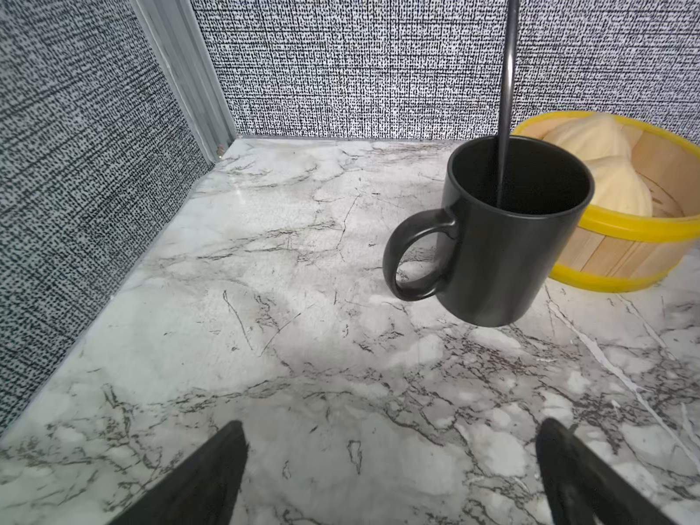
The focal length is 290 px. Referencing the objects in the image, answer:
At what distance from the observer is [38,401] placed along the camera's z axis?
0.668 ft

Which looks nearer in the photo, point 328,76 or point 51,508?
point 51,508

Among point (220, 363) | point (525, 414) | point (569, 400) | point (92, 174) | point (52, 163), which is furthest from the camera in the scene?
point (92, 174)

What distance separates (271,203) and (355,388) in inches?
8.00

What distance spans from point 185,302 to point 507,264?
9.14 inches

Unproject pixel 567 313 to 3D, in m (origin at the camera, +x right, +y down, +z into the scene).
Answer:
(0.162, 0.036, 0.200)

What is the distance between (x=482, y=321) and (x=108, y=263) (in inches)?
13.83

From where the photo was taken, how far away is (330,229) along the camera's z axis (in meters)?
0.282

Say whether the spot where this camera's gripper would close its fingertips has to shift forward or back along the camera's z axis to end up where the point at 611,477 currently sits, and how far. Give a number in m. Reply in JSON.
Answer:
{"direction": "back", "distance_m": 0.044}

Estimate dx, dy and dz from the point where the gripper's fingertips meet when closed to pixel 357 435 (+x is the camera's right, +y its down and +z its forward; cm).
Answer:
(-0.7, 4.2, 7.4)

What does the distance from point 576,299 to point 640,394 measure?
0.223 feet

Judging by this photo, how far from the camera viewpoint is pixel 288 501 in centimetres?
15.3

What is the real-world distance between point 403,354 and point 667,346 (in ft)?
0.599

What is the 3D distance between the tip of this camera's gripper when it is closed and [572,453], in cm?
5.2

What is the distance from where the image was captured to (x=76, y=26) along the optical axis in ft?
0.940

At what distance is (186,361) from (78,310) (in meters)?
0.155

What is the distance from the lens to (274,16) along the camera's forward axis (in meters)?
0.366

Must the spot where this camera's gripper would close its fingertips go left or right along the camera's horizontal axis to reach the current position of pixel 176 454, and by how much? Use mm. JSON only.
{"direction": "left", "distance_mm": 107}

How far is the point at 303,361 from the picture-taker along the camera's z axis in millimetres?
201

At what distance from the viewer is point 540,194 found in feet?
0.595

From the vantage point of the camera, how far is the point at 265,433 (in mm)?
175

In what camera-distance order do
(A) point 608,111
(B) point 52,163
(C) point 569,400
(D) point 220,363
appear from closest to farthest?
1. (C) point 569,400
2. (D) point 220,363
3. (B) point 52,163
4. (A) point 608,111

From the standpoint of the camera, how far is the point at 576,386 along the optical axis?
168mm

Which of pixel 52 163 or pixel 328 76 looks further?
pixel 328 76

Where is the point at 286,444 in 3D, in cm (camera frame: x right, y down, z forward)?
(-3.5, 9.7, 17.0)

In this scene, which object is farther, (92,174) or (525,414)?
(92,174)

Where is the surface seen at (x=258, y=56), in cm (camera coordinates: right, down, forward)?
(-11.4, -24.7, 39.6)
